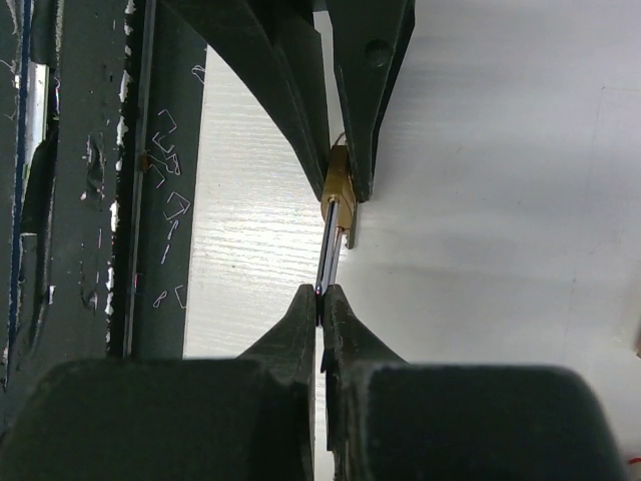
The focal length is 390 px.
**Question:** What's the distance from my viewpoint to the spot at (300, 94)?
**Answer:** 5.1 inches

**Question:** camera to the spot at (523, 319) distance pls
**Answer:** 7.3 inches

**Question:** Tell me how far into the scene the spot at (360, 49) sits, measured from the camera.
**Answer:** 4.2 inches

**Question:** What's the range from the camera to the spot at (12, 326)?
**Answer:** 8.8 inches

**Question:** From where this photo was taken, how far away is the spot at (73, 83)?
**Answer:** 8.5 inches

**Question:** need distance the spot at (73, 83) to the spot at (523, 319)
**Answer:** 10.5 inches

